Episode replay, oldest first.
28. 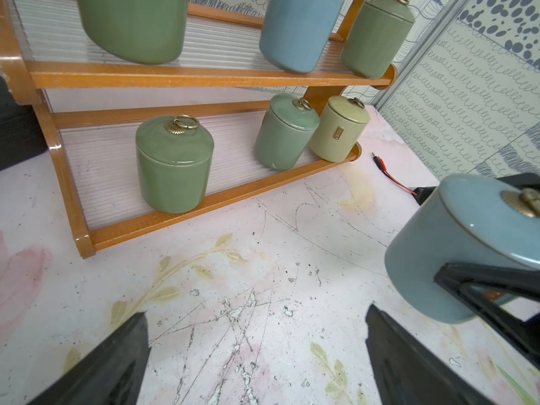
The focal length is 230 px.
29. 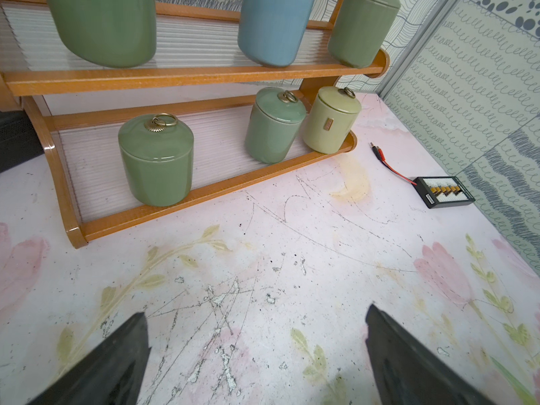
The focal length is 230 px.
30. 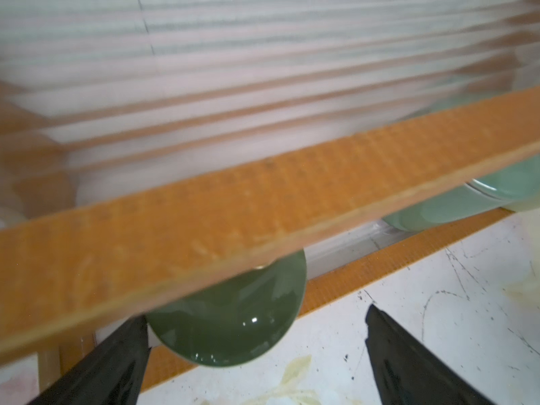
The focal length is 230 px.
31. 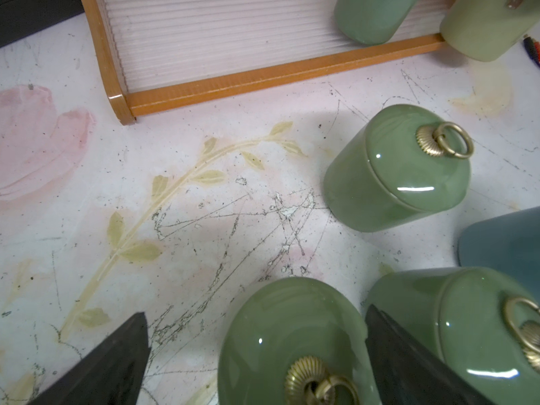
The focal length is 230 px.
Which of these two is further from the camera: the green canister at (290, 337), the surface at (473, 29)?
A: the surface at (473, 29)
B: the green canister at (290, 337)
A
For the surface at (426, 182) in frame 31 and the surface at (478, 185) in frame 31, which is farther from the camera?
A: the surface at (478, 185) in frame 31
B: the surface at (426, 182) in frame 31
A
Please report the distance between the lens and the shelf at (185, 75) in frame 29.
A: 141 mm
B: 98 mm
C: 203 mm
C
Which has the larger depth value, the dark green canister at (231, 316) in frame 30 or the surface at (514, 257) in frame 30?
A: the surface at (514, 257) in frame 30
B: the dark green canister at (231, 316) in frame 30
A
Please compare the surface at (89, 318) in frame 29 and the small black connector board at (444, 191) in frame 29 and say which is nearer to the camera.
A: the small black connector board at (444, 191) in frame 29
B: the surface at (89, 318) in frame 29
B
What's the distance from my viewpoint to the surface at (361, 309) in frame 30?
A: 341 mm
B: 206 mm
B
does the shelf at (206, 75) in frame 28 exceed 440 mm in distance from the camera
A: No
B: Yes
A
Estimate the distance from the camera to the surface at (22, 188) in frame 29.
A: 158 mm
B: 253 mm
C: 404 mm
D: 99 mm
B
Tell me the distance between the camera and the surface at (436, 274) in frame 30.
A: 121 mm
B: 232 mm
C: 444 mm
B
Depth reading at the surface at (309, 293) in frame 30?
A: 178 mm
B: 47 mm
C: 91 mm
A
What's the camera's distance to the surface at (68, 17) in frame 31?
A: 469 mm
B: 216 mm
B
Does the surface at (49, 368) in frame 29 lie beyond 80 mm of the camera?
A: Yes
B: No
A
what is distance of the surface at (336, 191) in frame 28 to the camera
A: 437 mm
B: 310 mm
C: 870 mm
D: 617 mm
A
